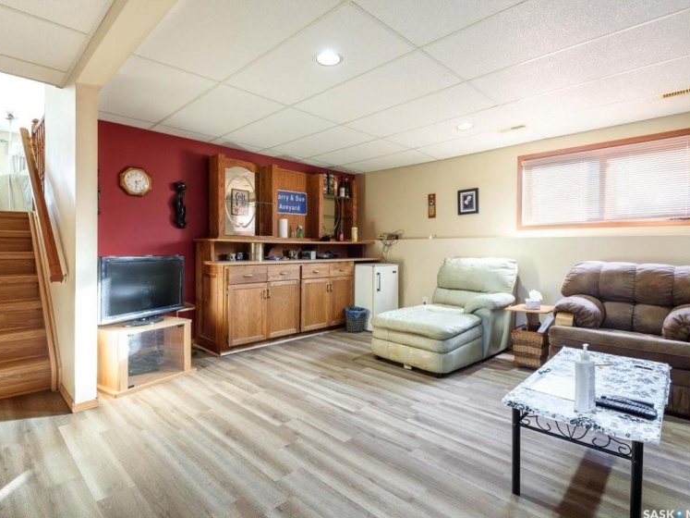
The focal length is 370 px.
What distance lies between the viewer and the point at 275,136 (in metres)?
4.08

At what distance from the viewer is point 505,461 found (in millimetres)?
2086

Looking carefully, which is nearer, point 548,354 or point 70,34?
point 70,34

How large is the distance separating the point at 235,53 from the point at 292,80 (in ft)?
1.63

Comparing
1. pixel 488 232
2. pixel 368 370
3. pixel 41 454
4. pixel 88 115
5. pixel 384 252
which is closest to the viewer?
pixel 41 454

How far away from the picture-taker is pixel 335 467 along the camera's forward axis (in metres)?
1.99

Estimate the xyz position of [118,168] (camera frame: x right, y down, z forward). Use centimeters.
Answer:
(-234, -93, 370)

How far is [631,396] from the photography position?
190 centimetres

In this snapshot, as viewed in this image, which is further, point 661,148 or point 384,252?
point 384,252

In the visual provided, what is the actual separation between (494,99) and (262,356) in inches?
131

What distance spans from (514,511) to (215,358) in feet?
10.2

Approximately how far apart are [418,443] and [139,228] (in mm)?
3416

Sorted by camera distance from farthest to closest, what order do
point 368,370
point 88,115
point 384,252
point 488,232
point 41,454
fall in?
1. point 384,252
2. point 488,232
3. point 368,370
4. point 88,115
5. point 41,454

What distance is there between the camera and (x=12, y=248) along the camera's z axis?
11.8 feet

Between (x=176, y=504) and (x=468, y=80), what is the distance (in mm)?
3164

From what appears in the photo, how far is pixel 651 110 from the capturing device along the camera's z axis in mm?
3449

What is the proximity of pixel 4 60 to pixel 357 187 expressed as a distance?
15.0 feet

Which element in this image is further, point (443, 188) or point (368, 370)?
point (443, 188)

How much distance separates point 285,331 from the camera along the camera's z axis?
4.59 meters

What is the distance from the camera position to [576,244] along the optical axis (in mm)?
4026

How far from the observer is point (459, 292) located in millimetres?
4433

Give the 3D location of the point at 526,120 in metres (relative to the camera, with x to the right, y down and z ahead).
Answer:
(1.75, -1.34, 3.68)

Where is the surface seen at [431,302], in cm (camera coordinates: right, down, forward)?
(115, 57, 499)
